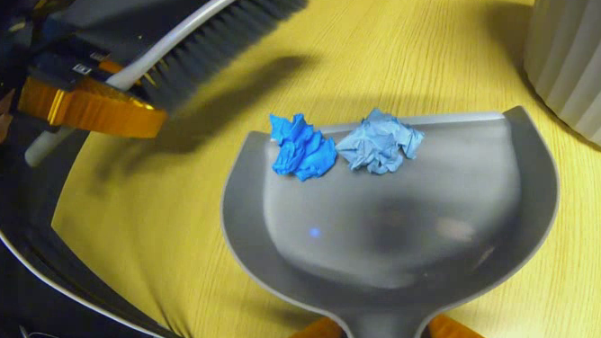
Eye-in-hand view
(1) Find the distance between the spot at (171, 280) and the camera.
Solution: Maybe 20.8 centimetres.
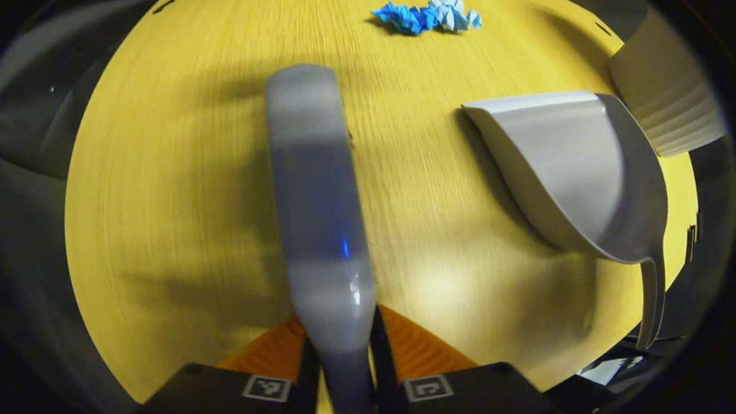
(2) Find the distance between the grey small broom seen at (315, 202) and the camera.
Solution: Maybe 10.1 centimetres.
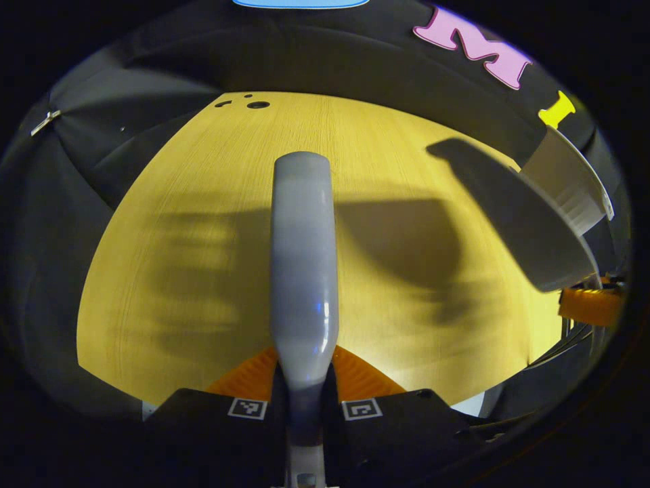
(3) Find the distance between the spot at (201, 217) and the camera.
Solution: Maybe 22.2 centimetres.
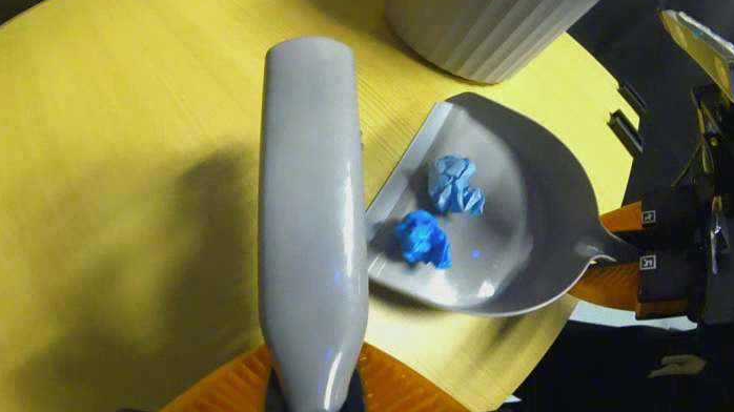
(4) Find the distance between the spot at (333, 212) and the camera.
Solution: Maybe 9.9 centimetres.
